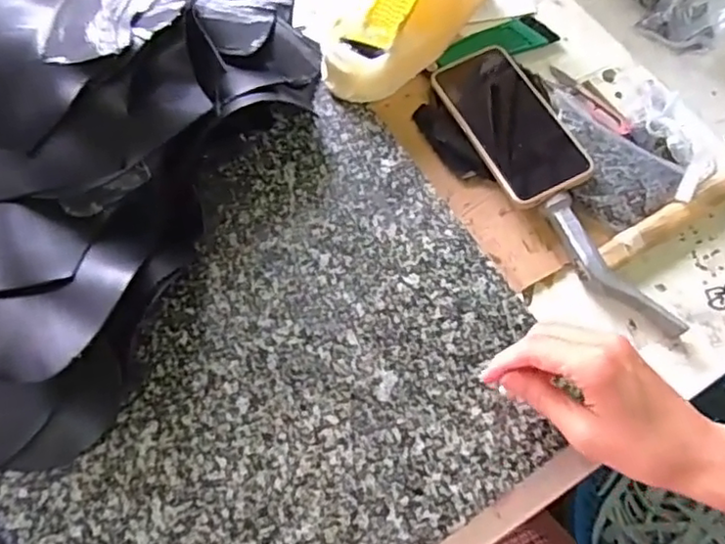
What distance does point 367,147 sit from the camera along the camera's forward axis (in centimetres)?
54.8

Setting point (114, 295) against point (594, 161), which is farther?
point (594, 161)

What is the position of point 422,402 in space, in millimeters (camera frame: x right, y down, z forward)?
(44, 91, 466)

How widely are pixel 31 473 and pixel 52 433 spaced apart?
0.087ft

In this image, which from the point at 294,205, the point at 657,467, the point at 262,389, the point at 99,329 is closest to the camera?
the point at 657,467

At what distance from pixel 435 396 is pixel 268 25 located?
351mm

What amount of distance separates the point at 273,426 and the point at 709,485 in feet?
0.917

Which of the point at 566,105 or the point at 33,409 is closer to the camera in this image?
the point at 33,409

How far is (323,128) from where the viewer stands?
0.557 metres

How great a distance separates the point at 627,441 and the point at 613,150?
0.261 metres

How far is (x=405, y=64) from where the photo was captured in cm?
54.8

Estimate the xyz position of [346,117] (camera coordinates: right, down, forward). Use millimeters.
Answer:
(-14, -143, 561)

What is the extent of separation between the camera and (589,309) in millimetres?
499

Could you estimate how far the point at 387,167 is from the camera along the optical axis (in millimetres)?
539

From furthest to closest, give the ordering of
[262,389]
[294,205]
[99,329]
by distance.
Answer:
[294,205], [262,389], [99,329]

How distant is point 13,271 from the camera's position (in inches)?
18.01

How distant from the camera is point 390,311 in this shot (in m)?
0.492

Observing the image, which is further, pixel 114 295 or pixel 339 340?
pixel 339 340

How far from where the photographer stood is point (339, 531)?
441 millimetres

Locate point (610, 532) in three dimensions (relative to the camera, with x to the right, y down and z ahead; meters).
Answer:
(0.375, 0.385, 0.985)

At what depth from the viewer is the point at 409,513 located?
17.39 inches

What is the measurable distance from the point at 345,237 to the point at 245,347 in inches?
4.57

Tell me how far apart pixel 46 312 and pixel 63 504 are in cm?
13.2
